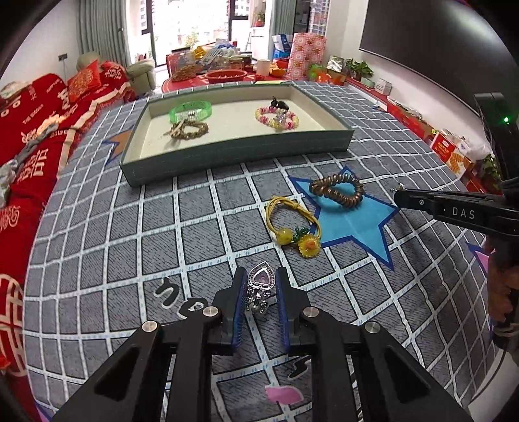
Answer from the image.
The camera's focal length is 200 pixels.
how far between the small silver clip @ (262, 279) and the tray @ (236, 138)
1: 0.536 m
2: 0.274 m
3: 0.140 m
4: 0.071 m
Answer:
3: 0.140 m
The flower @ (308, 245) width?
Answer:
0.018 m
